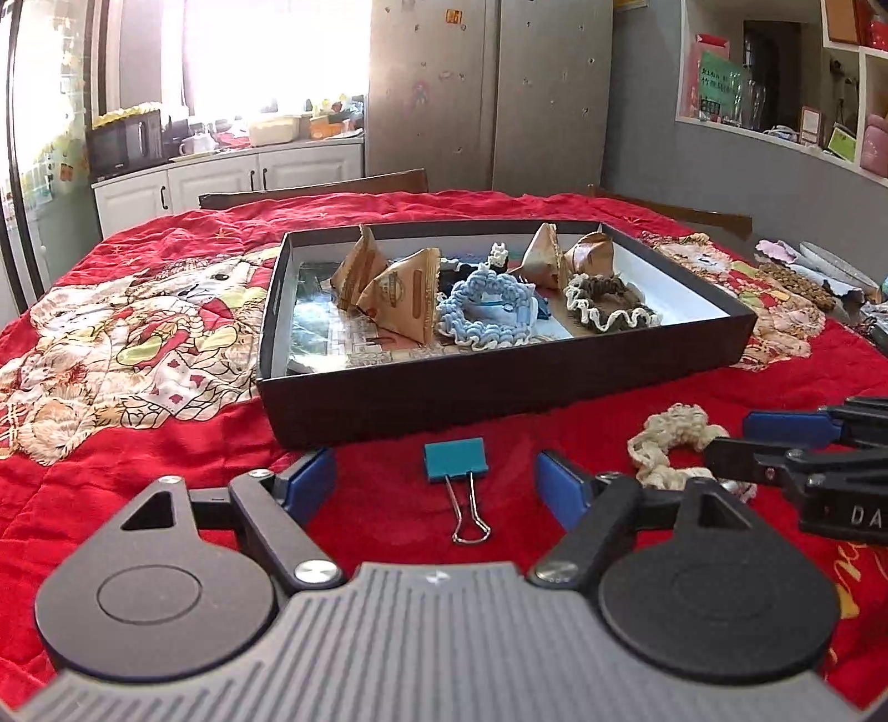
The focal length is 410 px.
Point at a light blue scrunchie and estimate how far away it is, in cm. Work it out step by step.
Position in the image: (476, 334)
Edge pixels: (450, 295), (533, 331)
Size in pixels = sqrt((533 - 450)**2 + (331 - 295)**2) = 90 px
True size ~ 5.8 cm
Depth = focal length * true size / size in pixels = 410 * 5.8 / 90 = 26.4 cm
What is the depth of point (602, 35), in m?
1.149
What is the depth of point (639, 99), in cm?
120.9
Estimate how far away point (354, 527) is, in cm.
14.9
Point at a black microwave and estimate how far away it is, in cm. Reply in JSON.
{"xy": [127, 144], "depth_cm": 131.3}
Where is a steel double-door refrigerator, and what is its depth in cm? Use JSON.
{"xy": [485, 94], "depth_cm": 124.1}
